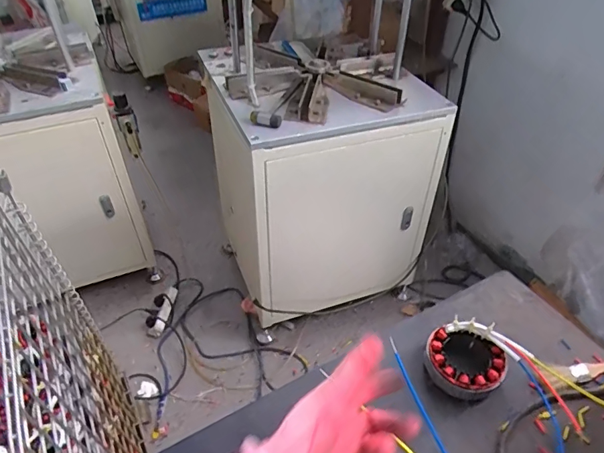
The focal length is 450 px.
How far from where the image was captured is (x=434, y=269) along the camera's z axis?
1.710m

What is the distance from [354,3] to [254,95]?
1.887ft

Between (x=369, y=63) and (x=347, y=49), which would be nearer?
(x=369, y=63)

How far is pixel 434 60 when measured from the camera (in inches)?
67.31

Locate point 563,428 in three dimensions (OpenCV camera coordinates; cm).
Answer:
(28.2, 21.7, 49.0)

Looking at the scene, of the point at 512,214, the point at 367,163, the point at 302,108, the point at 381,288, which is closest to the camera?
the point at 302,108

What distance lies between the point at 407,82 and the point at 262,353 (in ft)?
3.068

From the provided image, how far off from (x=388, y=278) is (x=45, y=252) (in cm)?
97.5

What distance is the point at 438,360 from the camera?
1.707 ft

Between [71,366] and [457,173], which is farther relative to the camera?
[457,173]

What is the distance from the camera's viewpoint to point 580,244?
3.940ft

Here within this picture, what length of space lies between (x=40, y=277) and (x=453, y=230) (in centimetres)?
142.7

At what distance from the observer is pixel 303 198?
118.5cm

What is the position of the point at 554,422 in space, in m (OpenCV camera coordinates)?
(0.274, 0.213, 0.495)

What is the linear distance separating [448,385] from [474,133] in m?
1.401

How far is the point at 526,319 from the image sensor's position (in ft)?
1.980

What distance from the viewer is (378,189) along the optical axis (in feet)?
4.110

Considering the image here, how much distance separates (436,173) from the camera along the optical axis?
4.118ft

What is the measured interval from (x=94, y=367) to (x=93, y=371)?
23 millimetres

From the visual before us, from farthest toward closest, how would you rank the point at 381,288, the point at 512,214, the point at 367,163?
the point at 512,214 > the point at 381,288 > the point at 367,163

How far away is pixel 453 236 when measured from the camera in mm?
1740

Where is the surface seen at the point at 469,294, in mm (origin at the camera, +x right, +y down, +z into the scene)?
(233, 95, 633)

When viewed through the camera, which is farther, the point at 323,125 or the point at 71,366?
the point at 323,125
